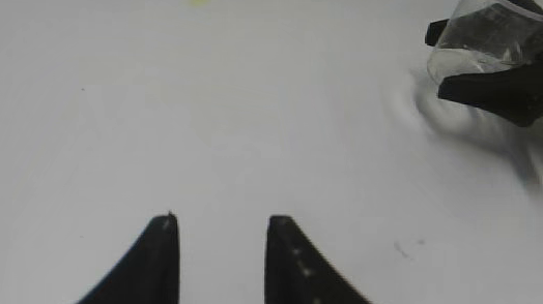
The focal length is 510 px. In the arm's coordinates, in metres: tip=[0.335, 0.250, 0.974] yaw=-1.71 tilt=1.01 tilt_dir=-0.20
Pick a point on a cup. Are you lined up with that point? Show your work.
Cup: at (490, 25)
Spot straight below the gripper: below the image
Error right in the image ≈ 0.204 m
Error up in the image ≈ 0.229 m
Image right, in the arm's axes = (cos(yaw), sin(yaw)) = (cos(-1.71), sin(-1.71)) = (-0.139, -0.990)
Image up, in the arm's axes = (-sin(yaw), cos(yaw)) = (0.990, -0.139)
Move = error right × image right + error up × image up = 0.204 × (-0.139, -0.990) + 0.229 × (0.990, -0.139) = (0.198, -0.234) m
Target = tip + move = (0.335, 0.250) + (0.198, -0.234) = (0.533, 0.016) m
Distance to move = √(0.198² + (-0.234)²) = 0.307 m
Lined up (within 0.02 m)? 0.307 ≥ 0.02, so no
